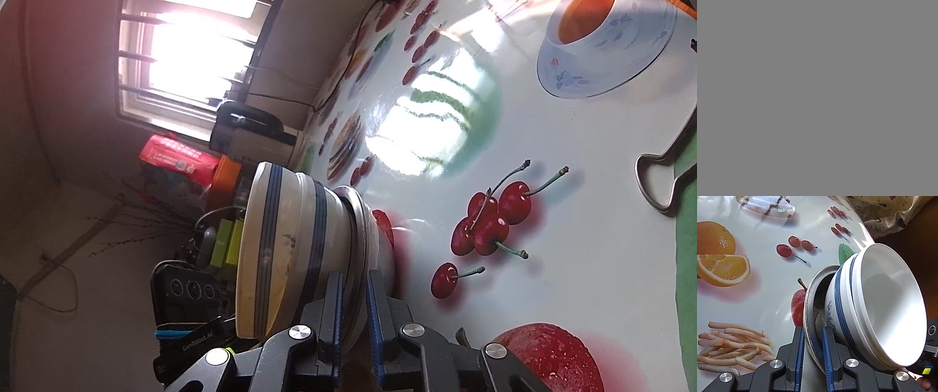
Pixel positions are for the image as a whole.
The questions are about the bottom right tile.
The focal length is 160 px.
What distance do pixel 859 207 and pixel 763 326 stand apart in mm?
615

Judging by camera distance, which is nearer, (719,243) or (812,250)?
(719,243)

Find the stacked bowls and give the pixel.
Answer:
(882, 308)

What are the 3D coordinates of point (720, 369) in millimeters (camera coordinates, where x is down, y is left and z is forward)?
(56, 71, 96)

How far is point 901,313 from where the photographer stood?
163 mm

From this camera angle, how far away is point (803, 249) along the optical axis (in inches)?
8.15

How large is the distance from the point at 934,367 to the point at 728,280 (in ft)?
0.937

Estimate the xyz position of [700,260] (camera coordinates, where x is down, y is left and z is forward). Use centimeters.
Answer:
(-2.9, 10.1, 11.3)

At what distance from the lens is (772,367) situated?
0.074 meters

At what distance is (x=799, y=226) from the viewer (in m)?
0.221

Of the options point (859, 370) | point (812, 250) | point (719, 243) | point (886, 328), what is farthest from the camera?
point (812, 250)

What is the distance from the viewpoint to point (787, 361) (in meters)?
0.081

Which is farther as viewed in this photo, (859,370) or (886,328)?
(886,328)

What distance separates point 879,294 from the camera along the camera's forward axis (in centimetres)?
16.5

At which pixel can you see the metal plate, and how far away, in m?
(810, 303), 0.134 m

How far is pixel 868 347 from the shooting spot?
0.097m

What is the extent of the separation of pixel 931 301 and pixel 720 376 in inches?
43.13

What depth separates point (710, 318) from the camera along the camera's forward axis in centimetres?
10.5

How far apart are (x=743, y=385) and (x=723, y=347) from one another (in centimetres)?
5.4
